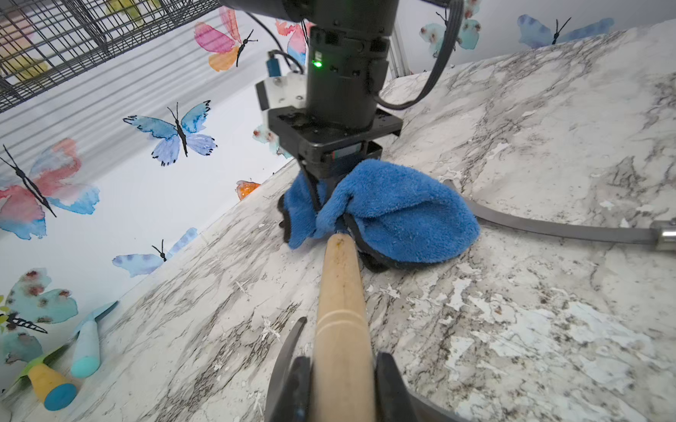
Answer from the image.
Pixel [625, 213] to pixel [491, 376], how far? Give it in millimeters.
It's about 149 mm.
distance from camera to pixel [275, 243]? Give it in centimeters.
It's roughly 34.1 cm from the lens.
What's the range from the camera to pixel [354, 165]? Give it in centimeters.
Its depth is about 19.7 cm.
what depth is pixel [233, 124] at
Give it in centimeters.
Roughly 52.5 cm.
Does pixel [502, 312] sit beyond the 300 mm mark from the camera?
nope
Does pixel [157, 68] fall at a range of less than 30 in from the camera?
yep
